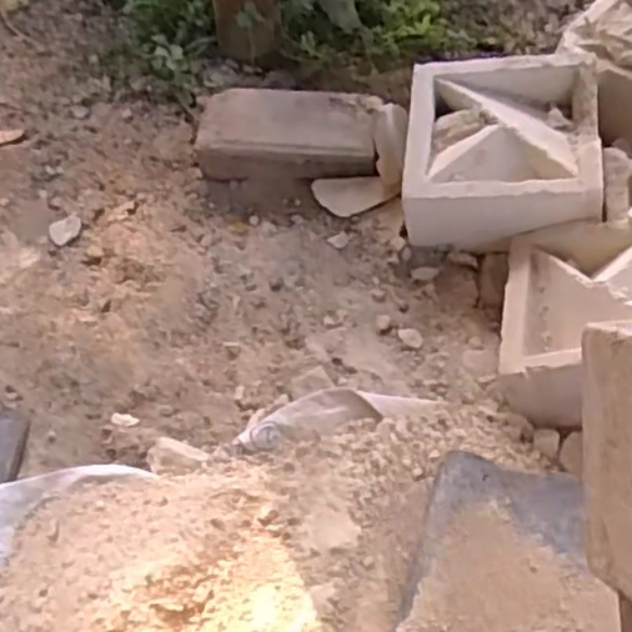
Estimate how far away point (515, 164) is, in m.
0.855
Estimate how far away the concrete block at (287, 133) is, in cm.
98.9
